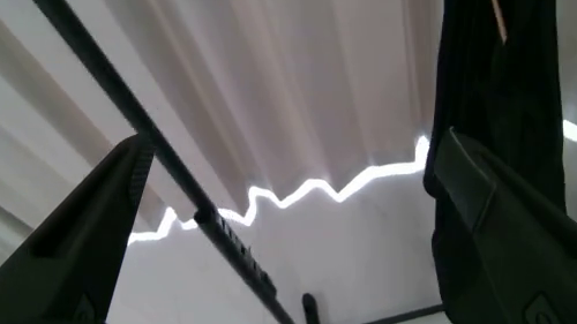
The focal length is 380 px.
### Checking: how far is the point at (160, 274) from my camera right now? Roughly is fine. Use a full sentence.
From where the picture was taken, the point at (160, 274) is about 125 cm away.

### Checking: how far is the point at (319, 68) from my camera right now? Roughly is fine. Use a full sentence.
From where the picture was taken, the point at (319, 68) is about 77 cm away.

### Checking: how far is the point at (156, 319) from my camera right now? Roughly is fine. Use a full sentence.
From where the picture was taken, the point at (156, 319) is about 116 cm away.

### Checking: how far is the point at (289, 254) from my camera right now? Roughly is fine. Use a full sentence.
From where the picture was taken, the point at (289, 254) is about 121 cm away.

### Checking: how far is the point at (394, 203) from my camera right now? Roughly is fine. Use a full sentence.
From where the picture was taken, the point at (394, 203) is about 117 cm away.

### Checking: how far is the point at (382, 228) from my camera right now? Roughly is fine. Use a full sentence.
From where the picture was taken, the point at (382, 228) is about 117 cm away.

